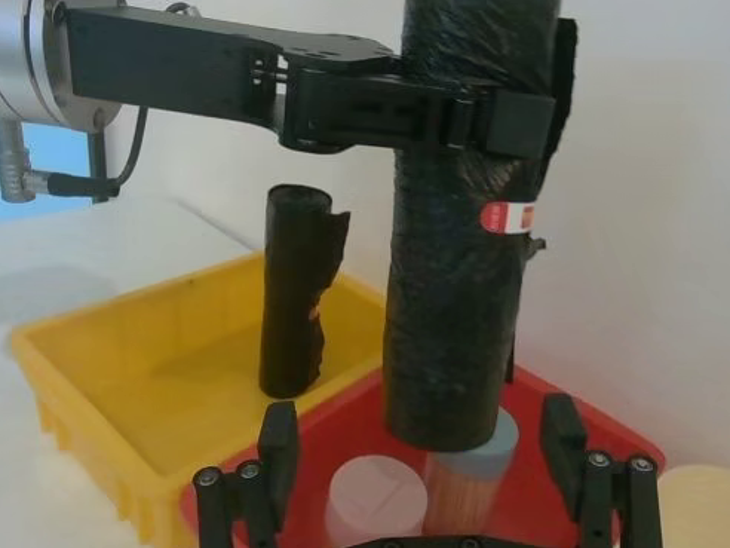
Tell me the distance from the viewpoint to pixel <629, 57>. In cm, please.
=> 36.9cm
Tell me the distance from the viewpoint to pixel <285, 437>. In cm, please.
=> 15.7cm
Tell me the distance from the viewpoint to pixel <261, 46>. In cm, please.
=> 17.2cm
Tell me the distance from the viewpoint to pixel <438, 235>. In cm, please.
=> 19.6cm
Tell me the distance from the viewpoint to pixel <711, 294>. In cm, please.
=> 37.1cm
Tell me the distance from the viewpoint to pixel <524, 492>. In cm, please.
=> 40.0cm
